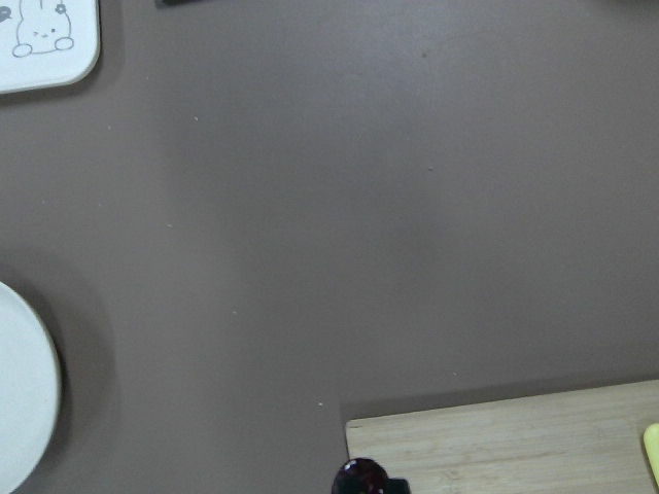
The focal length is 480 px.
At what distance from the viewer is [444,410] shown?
1.199 feet

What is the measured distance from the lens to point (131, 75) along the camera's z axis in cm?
42.1

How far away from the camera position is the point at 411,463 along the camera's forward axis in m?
0.359

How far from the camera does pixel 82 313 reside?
41.2 cm

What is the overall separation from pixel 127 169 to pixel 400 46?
0.256 metres

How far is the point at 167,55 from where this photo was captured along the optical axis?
41.9 cm

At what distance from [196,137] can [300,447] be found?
10.79 inches

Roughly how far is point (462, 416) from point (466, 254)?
0.406 feet

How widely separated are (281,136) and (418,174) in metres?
0.119

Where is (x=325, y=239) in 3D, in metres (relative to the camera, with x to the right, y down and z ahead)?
(-0.004, -0.005, 0.394)

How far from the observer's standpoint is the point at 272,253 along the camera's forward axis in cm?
39.8

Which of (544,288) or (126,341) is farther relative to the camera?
(126,341)

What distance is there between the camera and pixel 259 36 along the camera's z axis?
41.0 cm

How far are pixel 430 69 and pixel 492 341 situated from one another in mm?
226

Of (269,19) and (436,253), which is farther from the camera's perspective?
(269,19)

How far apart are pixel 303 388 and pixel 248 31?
307 millimetres

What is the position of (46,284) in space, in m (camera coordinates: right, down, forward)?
(-0.249, 0.034, 0.417)

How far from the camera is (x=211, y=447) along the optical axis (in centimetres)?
39.3

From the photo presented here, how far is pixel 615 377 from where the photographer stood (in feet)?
1.192

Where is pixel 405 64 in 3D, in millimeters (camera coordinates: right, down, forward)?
(62, -151, 395)

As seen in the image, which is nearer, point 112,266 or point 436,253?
point 436,253
